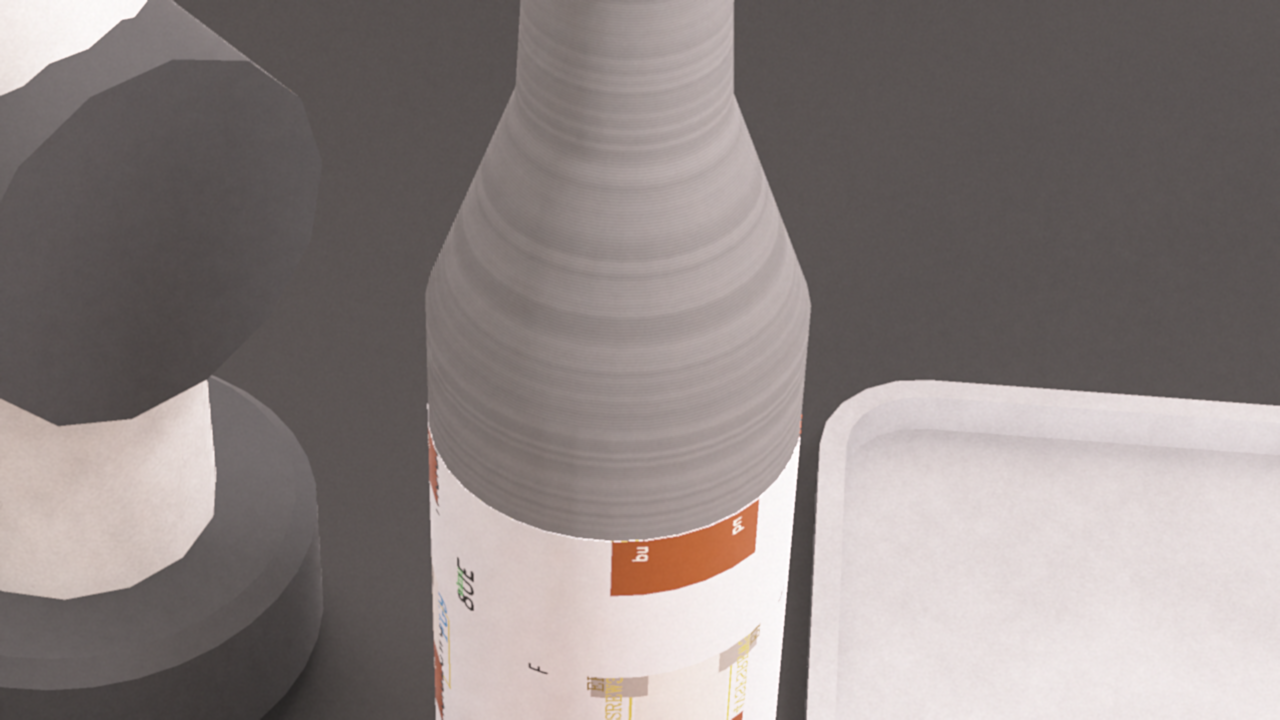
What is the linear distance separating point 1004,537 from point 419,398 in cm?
13.2

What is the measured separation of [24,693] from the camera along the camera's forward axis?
52.9 cm

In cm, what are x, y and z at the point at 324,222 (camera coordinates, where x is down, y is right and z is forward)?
(-3.2, -7.5, 68.2)

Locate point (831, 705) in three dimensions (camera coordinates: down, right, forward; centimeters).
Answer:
(6.6, 3.7, 55.5)

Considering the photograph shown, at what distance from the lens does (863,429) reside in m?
0.622

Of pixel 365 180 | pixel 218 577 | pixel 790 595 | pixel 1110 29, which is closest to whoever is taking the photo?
pixel 218 577

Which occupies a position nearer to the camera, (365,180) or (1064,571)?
(1064,571)

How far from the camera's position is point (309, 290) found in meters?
0.663

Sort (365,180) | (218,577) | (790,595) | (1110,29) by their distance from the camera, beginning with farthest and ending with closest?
(1110,29), (365,180), (790,595), (218,577)

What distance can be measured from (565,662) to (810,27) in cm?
32.3

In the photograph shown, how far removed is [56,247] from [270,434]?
115 millimetres

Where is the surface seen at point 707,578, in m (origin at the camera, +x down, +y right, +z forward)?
(0.034, 0.011, 0.453)

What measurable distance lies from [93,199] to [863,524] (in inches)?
8.00

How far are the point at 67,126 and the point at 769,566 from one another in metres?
0.132

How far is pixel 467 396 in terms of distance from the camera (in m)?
0.436

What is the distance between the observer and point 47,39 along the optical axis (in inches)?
18.05

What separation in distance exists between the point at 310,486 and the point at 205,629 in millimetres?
44

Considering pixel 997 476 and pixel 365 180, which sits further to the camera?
pixel 365 180

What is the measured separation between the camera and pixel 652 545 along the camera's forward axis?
443mm

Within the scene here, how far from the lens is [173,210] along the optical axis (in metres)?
0.481

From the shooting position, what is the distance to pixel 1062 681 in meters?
0.574

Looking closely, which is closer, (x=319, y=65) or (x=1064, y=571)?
(x=1064, y=571)

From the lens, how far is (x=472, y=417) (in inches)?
17.23
